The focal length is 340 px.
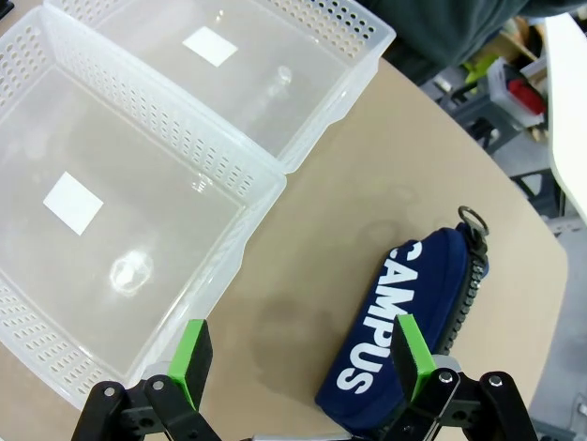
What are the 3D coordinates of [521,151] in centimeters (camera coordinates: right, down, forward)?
(139.9, -43.1, 173.0)

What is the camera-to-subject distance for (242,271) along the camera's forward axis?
0.941 ft

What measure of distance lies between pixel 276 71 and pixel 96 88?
185 mm

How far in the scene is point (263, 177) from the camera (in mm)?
248

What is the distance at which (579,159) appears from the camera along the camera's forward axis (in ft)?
1.858

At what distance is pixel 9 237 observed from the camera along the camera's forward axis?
223 mm

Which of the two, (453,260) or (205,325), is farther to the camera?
(453,260)

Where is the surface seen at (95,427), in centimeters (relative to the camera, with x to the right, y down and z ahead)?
(-5.5, 5.6, 6.9)

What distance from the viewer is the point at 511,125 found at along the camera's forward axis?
1.275m

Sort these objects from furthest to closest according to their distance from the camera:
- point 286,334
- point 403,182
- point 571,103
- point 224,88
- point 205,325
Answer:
point 571,103 → point 403,182 → point 224,88 → point 286,334 → point 205,325

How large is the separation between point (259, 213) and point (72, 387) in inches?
6.94

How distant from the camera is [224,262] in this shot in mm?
212

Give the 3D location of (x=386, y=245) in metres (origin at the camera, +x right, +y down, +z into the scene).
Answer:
(0.095, 0.025, 0.337)

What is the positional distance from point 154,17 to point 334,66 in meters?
0.213

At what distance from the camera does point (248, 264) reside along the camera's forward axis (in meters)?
0.290

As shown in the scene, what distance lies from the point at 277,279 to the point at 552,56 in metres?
0.968

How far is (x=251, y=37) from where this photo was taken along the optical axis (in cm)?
33.7

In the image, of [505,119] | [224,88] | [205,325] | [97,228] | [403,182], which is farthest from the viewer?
[505,119]

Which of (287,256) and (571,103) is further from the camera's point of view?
(571,103)

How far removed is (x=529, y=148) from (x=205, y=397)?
2289 mm

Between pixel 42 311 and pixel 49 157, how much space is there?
0.136 m

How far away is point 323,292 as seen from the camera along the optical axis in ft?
1.002

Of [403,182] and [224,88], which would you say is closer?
[224,88]
